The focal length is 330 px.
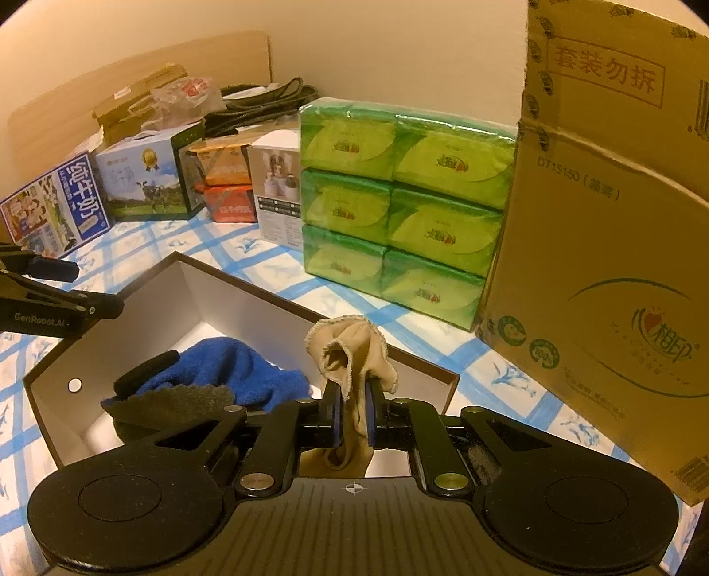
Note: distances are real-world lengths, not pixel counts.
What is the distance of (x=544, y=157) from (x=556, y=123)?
33 millimetres

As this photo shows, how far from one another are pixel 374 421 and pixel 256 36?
1817 millimetres

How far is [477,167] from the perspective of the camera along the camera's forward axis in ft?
0.980

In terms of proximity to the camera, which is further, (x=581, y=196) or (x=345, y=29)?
(x=345, y=29)

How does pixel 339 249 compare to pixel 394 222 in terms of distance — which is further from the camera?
pixel 339 249

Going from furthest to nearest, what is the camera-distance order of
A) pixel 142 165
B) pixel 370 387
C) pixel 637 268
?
pixel 142 165, pixel 637 268, pixel 370 387

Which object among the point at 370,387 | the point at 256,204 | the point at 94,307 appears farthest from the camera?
the point at 256,204

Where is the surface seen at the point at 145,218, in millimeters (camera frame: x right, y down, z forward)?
(-511, -214, 674)

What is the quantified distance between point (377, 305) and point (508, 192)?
230 mm

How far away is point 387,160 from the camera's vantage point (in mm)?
344

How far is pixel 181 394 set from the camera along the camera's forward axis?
24.5cm

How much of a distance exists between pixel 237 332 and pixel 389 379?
11.43 inches

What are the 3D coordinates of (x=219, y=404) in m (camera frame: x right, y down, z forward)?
(-0.119, 0.087, 0.268)

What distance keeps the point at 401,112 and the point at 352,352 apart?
0.305m

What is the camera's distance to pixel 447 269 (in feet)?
1.245

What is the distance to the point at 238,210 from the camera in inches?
24.22

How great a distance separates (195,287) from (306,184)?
0.638ft

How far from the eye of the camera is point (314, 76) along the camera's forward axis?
114.4 centimetres

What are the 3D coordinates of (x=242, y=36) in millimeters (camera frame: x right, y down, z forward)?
(-546, -1311, 1146)

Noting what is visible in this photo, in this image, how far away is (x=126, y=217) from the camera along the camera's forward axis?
0.680 meters

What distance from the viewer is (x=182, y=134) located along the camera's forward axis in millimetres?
567

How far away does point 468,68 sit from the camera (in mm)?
675

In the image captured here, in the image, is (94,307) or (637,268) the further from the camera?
(637,268)
